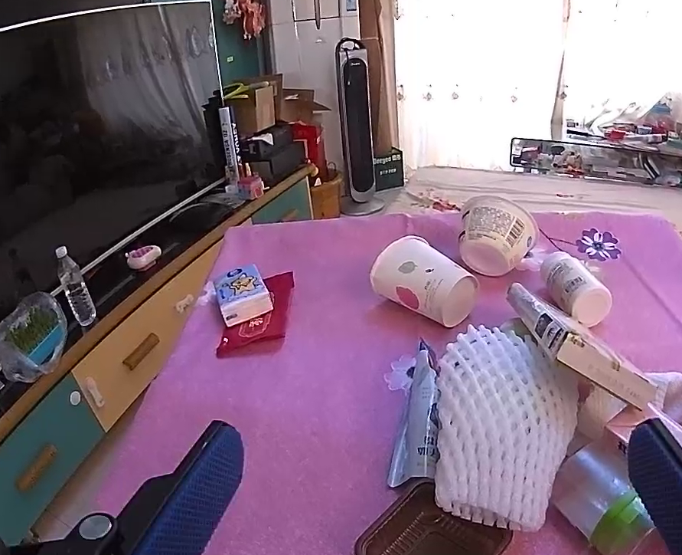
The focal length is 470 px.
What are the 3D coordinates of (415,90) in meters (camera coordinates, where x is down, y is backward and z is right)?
(-1.201, -2.844, 0.440)

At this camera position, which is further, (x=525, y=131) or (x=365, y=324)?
(x=525, y=131)

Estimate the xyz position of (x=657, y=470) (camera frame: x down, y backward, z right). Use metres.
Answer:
(0.042, -0.079, 0.067)

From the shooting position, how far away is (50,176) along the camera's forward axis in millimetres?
1331

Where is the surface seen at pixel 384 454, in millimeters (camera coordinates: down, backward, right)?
(129, -327, 29)

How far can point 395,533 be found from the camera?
0.253 meters

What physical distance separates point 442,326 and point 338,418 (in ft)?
0.483

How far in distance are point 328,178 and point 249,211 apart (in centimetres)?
79.3

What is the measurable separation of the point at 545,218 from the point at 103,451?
138.2 cm

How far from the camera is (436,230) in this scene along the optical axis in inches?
23.78

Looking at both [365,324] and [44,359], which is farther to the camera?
[44,359]

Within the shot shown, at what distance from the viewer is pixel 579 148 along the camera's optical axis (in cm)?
242.2

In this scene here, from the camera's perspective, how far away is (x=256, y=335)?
0.473 metres

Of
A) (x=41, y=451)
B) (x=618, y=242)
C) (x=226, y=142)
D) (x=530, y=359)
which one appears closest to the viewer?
(x=530, y=359)

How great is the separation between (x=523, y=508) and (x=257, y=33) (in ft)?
8.553

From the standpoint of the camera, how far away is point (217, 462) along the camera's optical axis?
0.101 metres

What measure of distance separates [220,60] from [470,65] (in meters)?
1.509

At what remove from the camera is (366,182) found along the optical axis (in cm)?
266.0

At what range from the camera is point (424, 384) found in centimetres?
33.7

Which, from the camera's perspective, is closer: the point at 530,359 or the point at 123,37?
the point at 530,359

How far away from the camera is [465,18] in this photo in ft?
8.330

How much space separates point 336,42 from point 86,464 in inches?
91.31

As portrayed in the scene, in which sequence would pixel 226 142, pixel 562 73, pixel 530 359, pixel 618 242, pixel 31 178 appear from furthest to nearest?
1. pixel 562 73
2. pixel 226 142
3. pixel 31 178
4. pixel 618 242
5. pixel 530 359
